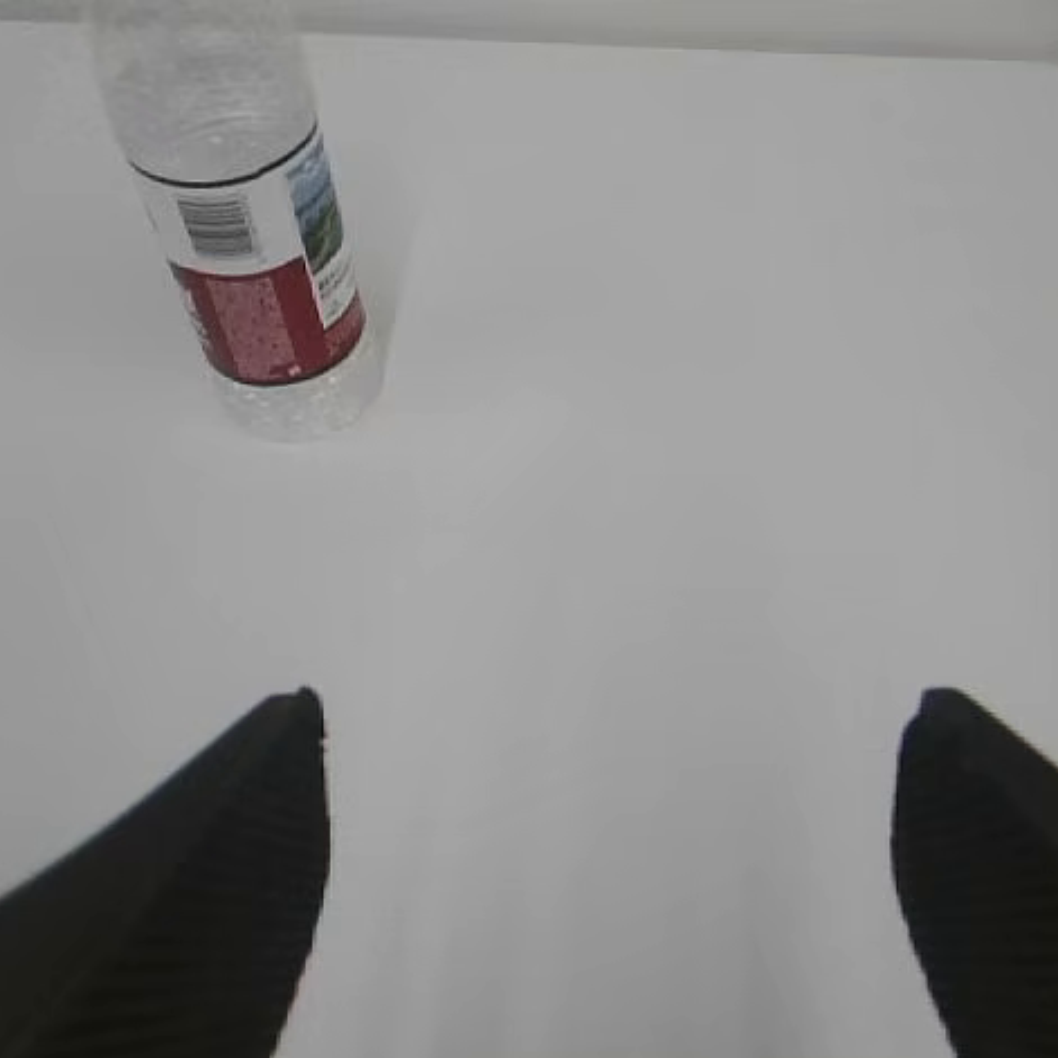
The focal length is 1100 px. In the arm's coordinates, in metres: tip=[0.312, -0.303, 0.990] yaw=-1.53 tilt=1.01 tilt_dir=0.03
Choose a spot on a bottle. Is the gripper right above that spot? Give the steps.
Bottle: at (248, 225)
Where the gripper would land: (578, 1038)
Error right in the picture ≈ -0.109 m
Error up in the picture ≈ 0.229 m
Picture right, in the arm's axes = (cos(yaw), sin(yaw)) = (cos(-1.53), sin(-1.53)) = (0.041, -0.999)
Picture up, in the arm's axes = (-sin(yaw), cos(yaw)) = (0.999, 0.041)
Move = error right × picture right + error up × picture up = -0.109 × (0.041, -0.999) + 0.229 × (0.999, 0.041) = (0.224, 0.118) m
Target = tip + move = (0.312, -0.303) + (0.224, 0.118) = (0.536, -0.185) m
Distance to move = √(0.224² + 0.118²) = 0.253 m
Lined up (within 0.02 m)? 0.253 ≥ 0.02, so no
